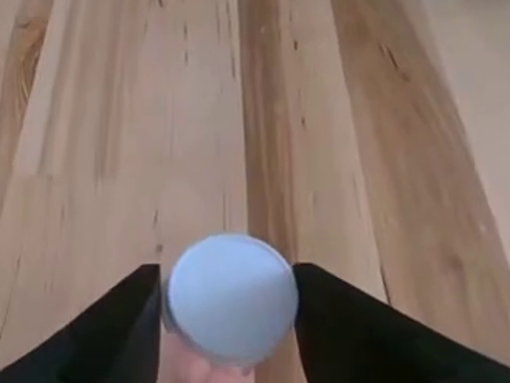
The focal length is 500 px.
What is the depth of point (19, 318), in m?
0.158
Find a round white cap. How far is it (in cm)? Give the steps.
Position in the image: (233, 300)
Edge pixels: (180, 258), (284, 336)
Size in the image = √((284 - 180)² + (336 - 258)²) = 130 px
Actual size ≈ 2.5 cm
Depth = focal length · actual size / size in the image = 500 · 2.5 / 130 = 9.6 cm
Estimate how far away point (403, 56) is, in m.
0.216
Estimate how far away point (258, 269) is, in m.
0.100
